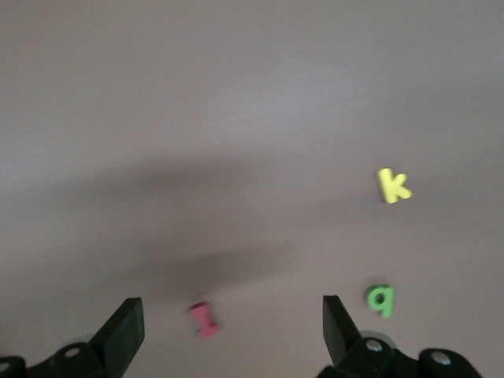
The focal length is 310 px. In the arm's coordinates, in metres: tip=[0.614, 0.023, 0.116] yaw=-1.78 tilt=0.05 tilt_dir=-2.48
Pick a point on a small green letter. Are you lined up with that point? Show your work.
Small green letter: pixel (380, 294)
Where the gripper would land: (235, 235)
Offset right in the image ≈ 0.142 m
Offset up in the image ≈ -0.066 m
Image right, in the arm's axes = (cos(yaw), sin(yaw)) = (cos(-1.78), sin(-1.78)) = (-0.208, -0.978)
Image up, in the arm's axes = (-sin(yaw), cos(yaw)) = (0.978, -0.208)
Move = offset right · image right + offset up · image up = 0.142 · (-0.208, -0.978) + (-0.066) · (0.978, -0.208) = (-0.094, -0.125) m
Goal = tip + move = (0.614, 0.023) + (-0.094, -0.125) = (0.520, -0.102) m
Length of the move = √((-0.094)² + (-0.125)²) = 0.156 m
Lined up (within 0.02 m)? 0.156 ≥ 0.02, so no
